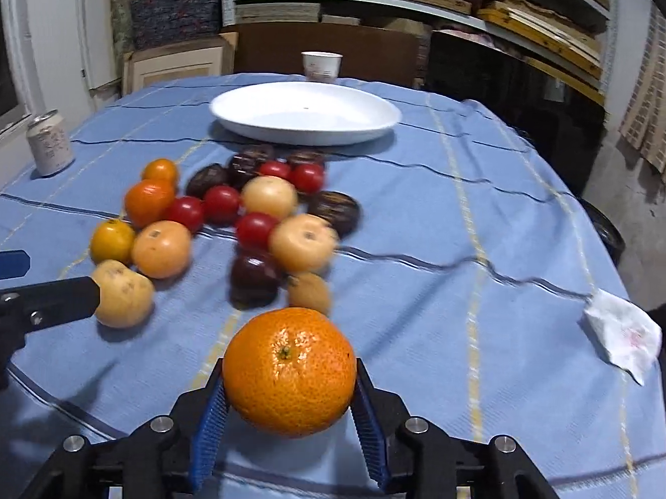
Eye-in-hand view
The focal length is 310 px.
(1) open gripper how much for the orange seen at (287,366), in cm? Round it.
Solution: Somewhere near 4 centimeters.
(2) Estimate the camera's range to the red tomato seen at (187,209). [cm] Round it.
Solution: Around 21 centimeters.
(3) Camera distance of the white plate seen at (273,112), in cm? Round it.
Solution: Approximately 41 centimeters.
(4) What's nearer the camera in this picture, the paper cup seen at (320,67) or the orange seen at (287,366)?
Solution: That would be the orange.
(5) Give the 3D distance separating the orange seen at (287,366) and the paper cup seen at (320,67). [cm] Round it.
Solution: The distance is about 58 centimeters.
